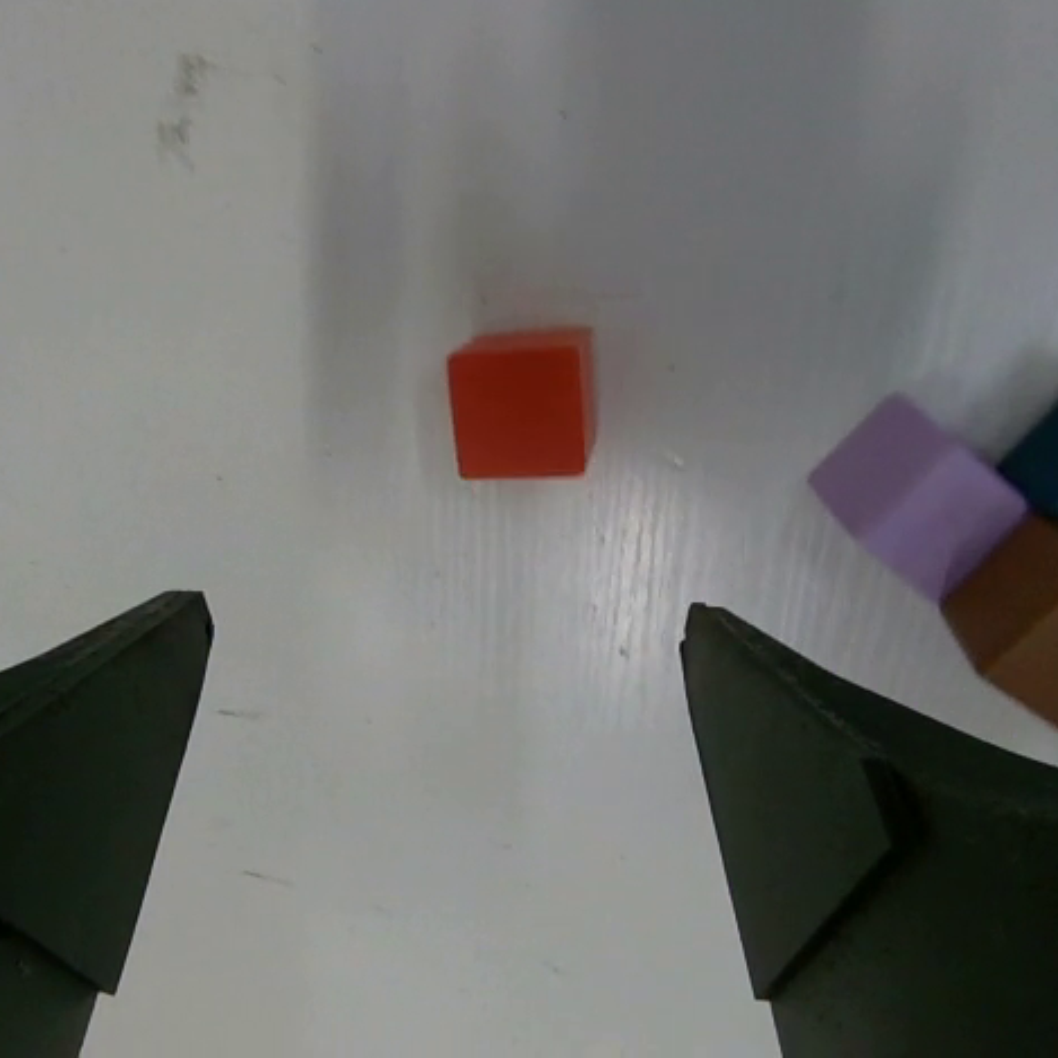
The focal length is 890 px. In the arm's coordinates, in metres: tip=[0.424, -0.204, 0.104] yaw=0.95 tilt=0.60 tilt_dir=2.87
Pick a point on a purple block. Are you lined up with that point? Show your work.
Purple block: pixel (914, 495)
Where the gripper would land, going straight down: (535, 483)
Error right in the picture ≈ 0.087 m
Error up in the picture ≈ 0.009 m
Picture right, in the arm's axes = (cos(yaw), sin(yaw)) = (cos(0.95), sin(0.95)) = (0.582, 0.813)
Picture up, in the arm's axes = (-sin(yaw), cos(yaw)) = (-0.813, 0.582)
Move = error right · picture right + error up · picture up = 0.087 · (0.582, 0.813) + 0.009 · (-0.813, 0.582) = (0.043, 0.076) m
New position = tip + move = (0.424, -0.204) + (0.043, 0.076) = (0.467, -0.128) m
Length of the move = √(0.043² + 0.076²) = 0.087 m
Lined up (within 0.02 m)? 0.087 ≥ 0.02, so no
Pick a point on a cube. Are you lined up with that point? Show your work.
Cube: pixel (524, 402)
Where the gripper would land, going straight down: (535, 483)
Error right in the picture ≈ 0.002 m
Error up in the picture ≈ 0.027 m
Picture right, in the arm's axes = (cos(yaw), sin(yaw)) = (cos(0.95), sin(0.95)) = (0.582, 0.813)
Picture up, in the arm's axes = (-sin(yaw), cos(yaw)) = (-0.813, 0.582)
Move = error right · picture right + error up · picture up = 0.002 · (0.582, 0.813) + 0.027 · (-0.813, 0.582) = (-0.021, 0.017) m
New position = tip + move = (0.424, -0.204) + (-0.021, 0.017) = (0.403, -0.187) m
Length of the move = √((-0.021)² + 0.017²) = 0.027 m
Lined up (within 0.02 m)? 0.027 ≥ 0.02, so no
